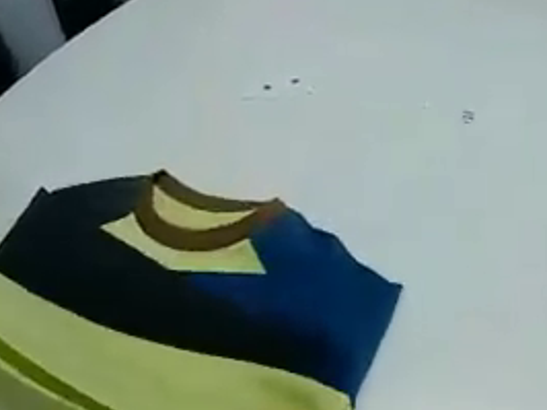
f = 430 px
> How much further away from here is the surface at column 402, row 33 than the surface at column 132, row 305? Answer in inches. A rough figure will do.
11in
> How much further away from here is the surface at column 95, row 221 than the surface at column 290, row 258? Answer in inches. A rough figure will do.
2in
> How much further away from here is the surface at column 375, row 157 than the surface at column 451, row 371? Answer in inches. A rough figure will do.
6in
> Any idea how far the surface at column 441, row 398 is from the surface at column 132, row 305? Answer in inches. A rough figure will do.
9in
